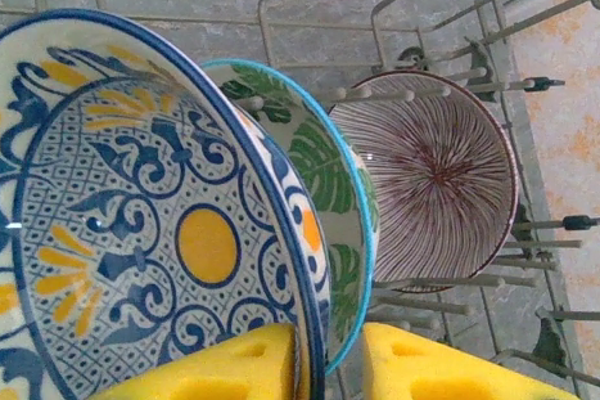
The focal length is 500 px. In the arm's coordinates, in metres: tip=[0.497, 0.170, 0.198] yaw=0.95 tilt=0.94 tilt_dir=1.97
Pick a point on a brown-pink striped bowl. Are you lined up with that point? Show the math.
Brown-pink striped bowl: at (434, 151)
Going straight down, the gripper lands at: (200, 336)
Gap right in the picture ~ 0.149 m
Gap up in the picture ~ 0.096 m
Picture right, in the arm's axes = (cos(yaw), sin(yaw)) = (cos(0.95), sin(0.95)) = (0.582, 0.813)
Picture up, in the arm's axes = (-sin(yaw), cos(yaw)) = (-0.813, 0.582)
Move = gap right * picture right + gap up * picture up = 0.149 * (0.582, 0.813) + 0.096 * (-0.813, 0.582) = (0.009, 0.177) m
Goal = tip + move = (0.497, 0.170) + (0.009, 0.177) = (0.506, 0.347) m
Length of the move = sqrt(0.009**2 + 0.177**2) = 0.177 m
Lined up (within 0.02 m)? 0.177 >= 0.02, so no
